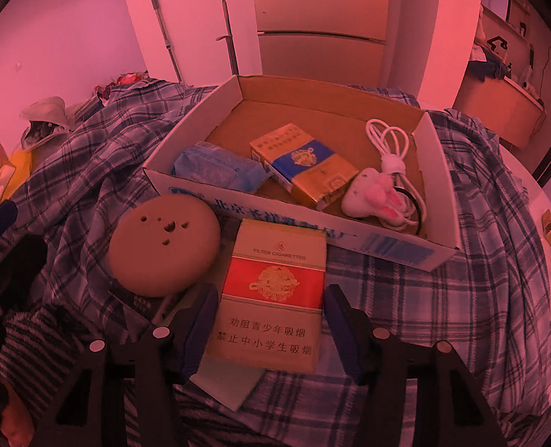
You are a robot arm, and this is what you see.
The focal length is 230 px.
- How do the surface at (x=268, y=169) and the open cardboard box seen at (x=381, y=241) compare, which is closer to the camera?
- The open cardboard box seen at (x=381, y=241).
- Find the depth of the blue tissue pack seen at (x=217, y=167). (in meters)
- 0.170 m.
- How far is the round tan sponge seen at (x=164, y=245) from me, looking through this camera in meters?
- 0.130 m.
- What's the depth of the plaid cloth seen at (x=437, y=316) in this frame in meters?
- 0.126 m.
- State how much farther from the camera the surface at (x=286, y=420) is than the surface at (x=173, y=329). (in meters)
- 0.023 m.
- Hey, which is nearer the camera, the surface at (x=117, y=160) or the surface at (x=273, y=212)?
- The surface at (x=273, y=212).
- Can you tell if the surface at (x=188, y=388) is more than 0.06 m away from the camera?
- Yes.
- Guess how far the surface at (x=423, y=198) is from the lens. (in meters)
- 0.180 m.
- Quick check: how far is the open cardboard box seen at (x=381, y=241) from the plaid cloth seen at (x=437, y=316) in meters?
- 0.076 m.
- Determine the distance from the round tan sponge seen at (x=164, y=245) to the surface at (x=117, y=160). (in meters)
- 0.150 m.
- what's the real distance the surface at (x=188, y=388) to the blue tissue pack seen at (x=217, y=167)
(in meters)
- 0.155 m.
